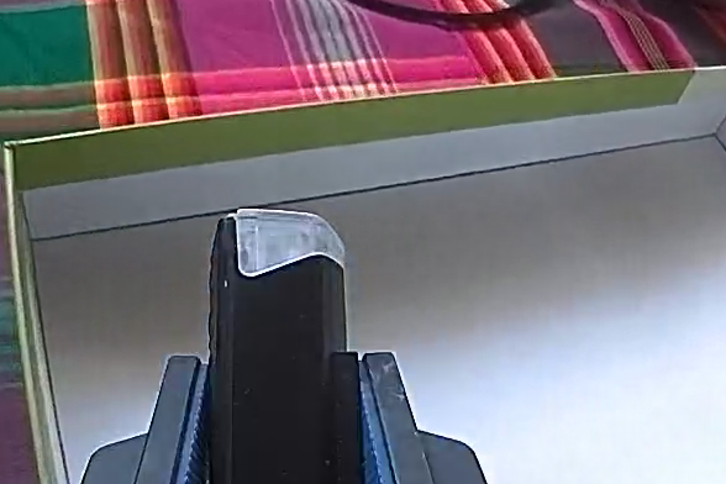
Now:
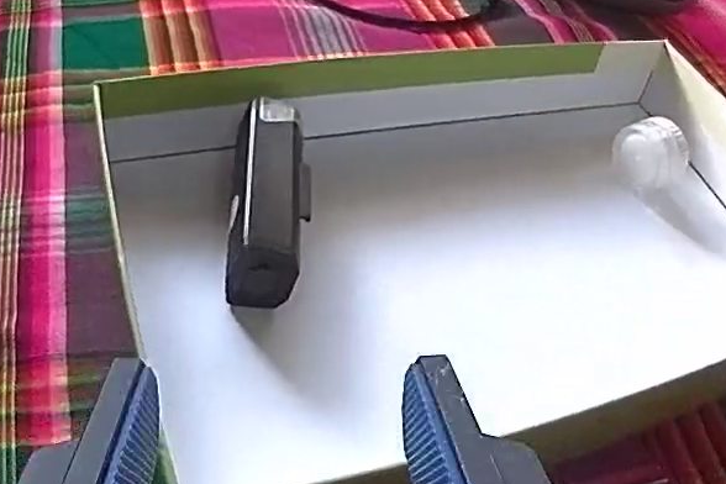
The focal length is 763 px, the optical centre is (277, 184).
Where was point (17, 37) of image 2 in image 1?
out of view
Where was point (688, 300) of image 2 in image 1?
out of view
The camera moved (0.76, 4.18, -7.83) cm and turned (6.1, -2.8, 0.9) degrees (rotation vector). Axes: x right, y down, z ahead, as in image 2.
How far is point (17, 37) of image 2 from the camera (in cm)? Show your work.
Same point in image 1: out of view, so can't triangulate
Estimated depth: about 31.3 cm
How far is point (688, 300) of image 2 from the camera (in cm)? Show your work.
Same point in image 1: out of view, so can't triangulate
Estimated depth: about 23.7 cm
